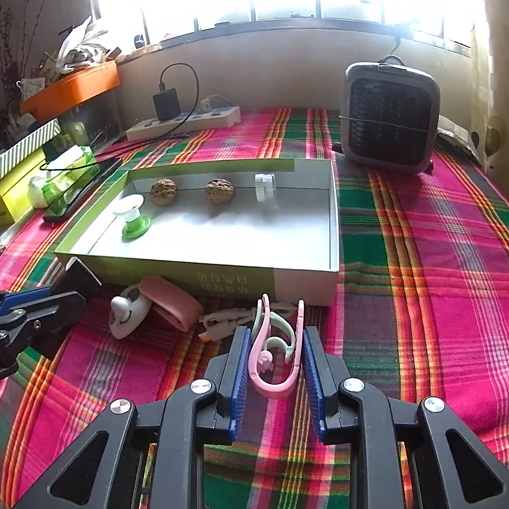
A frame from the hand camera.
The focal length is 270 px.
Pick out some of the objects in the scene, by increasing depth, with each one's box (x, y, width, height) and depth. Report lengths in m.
pink case: [140, 276, 63, 56], 0.157 m
white plastic device: [109, 284, 44, 55], 0.158 m
green and white box: [56, 159, 283, 147], 0.223 m
white plastic device: [255, 173, 21, 30], 0.241 m
walnut: [205, 179, 30, 25], 0.243 m
gray portable heater: [340, 63, 100, 111], 0.244 m
walnut: [150, 178, 27, 28], 0.254 m
white power strip: [126, 106, 114, 35], 0.435 m
black power adapter: [153, 83, 28, 39], 0.442 m

